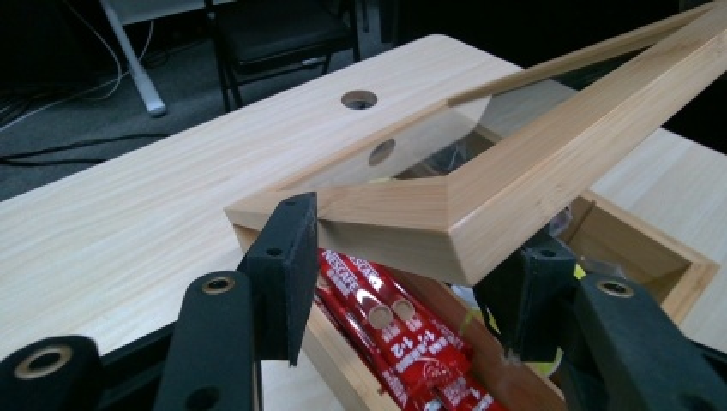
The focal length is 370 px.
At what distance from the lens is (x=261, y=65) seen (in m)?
1.109

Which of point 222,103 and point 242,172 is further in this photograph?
point 222,103

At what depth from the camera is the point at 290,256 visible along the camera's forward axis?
77 millimetres

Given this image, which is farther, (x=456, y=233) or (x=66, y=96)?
(x=66, y=96)

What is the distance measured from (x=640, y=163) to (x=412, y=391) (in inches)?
15.04

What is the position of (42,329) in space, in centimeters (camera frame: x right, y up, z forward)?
(-24.8, -9.6, 28.5)

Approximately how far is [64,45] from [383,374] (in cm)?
175.8

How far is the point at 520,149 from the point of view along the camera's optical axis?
0.308 ft

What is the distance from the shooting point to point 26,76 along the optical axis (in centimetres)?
146.8

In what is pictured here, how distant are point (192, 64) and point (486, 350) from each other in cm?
208.9

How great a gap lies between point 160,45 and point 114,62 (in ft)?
1.114

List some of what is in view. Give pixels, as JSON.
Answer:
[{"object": "clear glossy pane", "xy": [412, 144]}]

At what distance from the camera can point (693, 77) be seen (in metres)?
0.124

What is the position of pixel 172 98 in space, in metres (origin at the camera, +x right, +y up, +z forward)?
(-0.858, 0.482, 1.663)

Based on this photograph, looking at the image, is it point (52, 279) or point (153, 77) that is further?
point (153, 77)

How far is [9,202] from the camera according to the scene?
37.6 centimetres

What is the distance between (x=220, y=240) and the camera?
1.126ft

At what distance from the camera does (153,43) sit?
1992mm
